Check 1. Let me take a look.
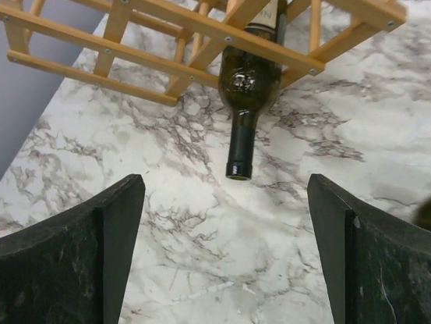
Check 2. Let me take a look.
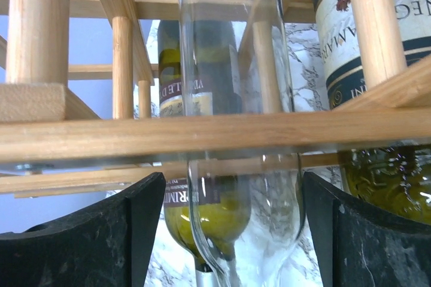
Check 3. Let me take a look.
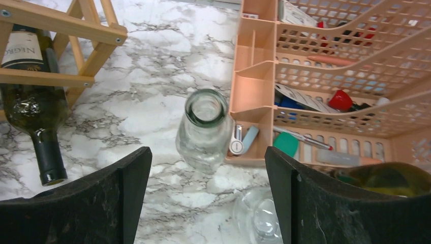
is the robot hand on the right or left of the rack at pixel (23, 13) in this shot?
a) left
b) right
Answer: b
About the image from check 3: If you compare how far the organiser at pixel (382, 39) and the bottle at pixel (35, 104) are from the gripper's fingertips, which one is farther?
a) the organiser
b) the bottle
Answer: a
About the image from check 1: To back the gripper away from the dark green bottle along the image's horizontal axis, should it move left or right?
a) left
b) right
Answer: a
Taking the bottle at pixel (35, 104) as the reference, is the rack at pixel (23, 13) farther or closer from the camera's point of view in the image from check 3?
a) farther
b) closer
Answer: b
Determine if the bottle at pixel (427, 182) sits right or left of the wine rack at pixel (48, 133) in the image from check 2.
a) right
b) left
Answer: a
